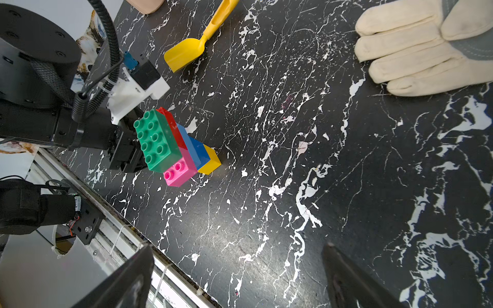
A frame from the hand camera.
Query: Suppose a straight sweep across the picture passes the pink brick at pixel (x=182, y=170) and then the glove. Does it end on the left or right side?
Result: Right
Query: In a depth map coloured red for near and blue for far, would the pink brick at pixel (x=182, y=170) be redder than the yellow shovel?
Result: Yes
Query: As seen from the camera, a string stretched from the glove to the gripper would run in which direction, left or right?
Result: Left
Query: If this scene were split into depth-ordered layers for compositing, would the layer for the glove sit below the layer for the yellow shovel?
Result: No
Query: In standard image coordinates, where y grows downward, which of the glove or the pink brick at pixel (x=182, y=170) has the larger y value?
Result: The pink brick
